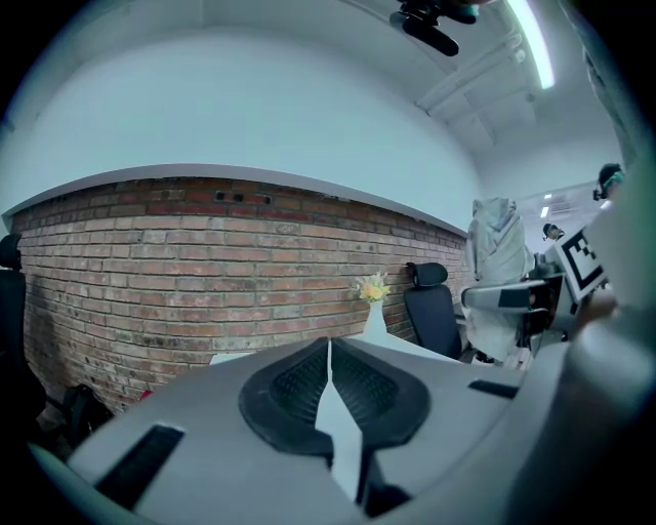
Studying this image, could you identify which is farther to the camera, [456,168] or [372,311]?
[456,168]

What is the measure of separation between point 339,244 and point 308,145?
1.515 feet

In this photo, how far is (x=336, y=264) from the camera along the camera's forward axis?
28.84 inches

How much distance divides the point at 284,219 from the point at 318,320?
18.56 inches

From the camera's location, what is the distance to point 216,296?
514 millimetres

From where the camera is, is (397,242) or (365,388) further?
(397,242)

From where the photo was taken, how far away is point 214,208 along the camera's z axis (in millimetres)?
522

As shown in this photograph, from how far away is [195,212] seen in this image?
1.605 feet

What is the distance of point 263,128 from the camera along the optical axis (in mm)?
457

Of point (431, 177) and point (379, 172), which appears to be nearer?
point (379, 172)

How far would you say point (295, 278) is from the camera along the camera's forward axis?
0.647 m

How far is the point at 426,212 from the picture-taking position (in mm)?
860

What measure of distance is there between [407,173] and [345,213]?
0.473 meters

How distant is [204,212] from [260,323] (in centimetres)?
50.2

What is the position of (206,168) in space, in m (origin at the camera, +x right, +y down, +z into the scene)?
(-0.430, -0.333, 0.413)

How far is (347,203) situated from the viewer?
30.67 inches

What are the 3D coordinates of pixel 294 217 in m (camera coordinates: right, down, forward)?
(-0.148, -0.198, 0.660)
